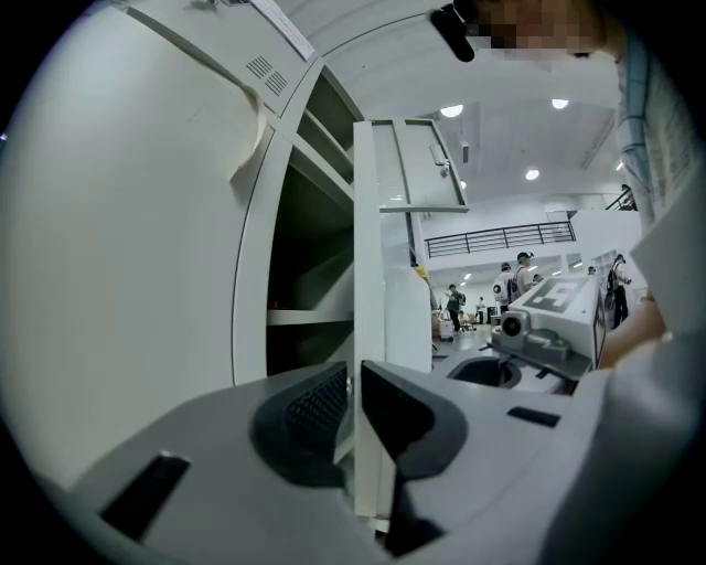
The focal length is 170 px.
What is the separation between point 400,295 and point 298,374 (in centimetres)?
40.0

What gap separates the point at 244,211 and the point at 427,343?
31.26 inches

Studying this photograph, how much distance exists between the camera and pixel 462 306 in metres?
4.860

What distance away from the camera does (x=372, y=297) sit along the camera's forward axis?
120 mm

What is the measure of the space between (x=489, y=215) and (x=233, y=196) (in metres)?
7.108

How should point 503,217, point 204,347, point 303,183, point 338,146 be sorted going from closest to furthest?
point 204,347 < point 303,183 < point 338,146 < point 503,217

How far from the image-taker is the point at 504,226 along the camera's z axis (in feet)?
14.643

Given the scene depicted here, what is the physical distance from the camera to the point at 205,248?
0.301ft

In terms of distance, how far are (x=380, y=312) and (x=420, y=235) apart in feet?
19.472

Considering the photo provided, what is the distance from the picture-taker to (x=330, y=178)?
0.240 meters

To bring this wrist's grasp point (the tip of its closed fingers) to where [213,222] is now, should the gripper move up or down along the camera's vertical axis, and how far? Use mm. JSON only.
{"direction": "up", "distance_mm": 97}

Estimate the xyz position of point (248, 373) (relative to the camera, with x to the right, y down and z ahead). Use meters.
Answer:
(-0.086, 0.075, 0.113)

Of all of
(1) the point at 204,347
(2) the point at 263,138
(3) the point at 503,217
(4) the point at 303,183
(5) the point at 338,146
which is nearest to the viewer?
(1) the point at 204,347

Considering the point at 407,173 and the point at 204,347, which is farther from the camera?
the point at 407,173

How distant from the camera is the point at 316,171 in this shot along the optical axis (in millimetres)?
223

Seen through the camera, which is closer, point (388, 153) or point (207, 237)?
point (207, 237)

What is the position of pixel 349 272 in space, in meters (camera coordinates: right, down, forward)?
(-0.013, -0.029, 0.457)

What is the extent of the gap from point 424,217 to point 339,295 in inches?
256.07

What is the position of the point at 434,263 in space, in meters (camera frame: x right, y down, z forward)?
(2.879, -0.700, 5.632)

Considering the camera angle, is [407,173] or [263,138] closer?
[263,138]

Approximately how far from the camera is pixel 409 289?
44.6cm

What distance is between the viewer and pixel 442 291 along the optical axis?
5.472 meters

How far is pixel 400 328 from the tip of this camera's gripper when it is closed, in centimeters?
35.6

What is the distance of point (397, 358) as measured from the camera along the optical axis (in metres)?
0.424

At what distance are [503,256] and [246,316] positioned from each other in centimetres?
686.1

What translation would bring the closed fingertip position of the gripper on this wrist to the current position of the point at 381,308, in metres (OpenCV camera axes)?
(0.012, -0.034, 0.010)

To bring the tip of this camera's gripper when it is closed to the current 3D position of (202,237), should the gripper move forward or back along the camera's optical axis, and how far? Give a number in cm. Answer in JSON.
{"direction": "back", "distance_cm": 2.1}
